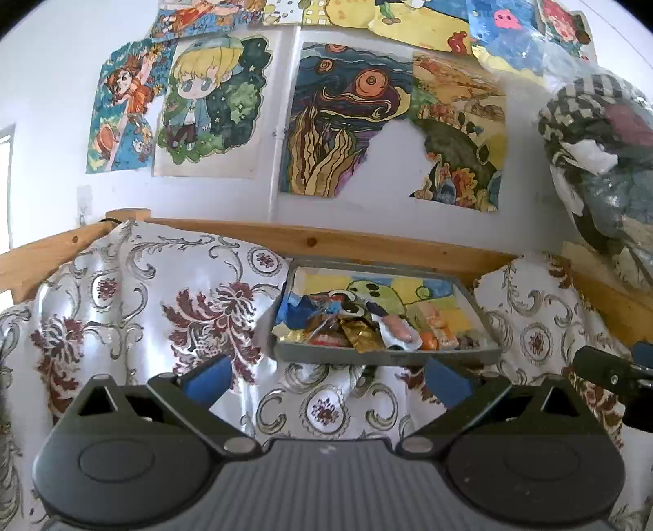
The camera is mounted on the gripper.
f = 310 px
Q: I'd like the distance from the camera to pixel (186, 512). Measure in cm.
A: About 3.6 cm
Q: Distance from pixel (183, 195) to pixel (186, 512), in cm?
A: About 70.5 cm
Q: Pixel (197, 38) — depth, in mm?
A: About 500 mm
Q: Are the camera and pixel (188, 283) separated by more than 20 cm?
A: Yes
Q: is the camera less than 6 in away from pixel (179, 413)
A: Yes
